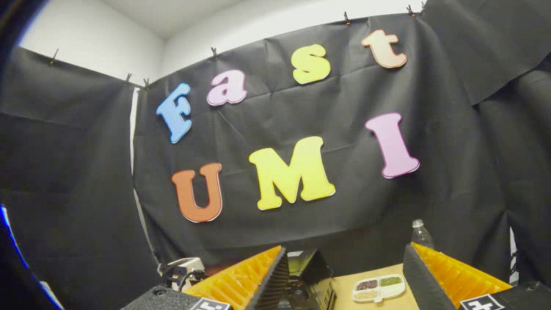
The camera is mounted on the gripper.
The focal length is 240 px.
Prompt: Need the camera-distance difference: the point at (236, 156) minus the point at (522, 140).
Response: 66.6 cm

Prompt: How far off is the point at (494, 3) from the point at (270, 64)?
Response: 118.5 cm

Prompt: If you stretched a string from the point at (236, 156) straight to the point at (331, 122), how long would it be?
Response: 49.9 cm

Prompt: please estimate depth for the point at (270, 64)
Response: 127.3 cm

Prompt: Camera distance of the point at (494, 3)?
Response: 40.8 cm

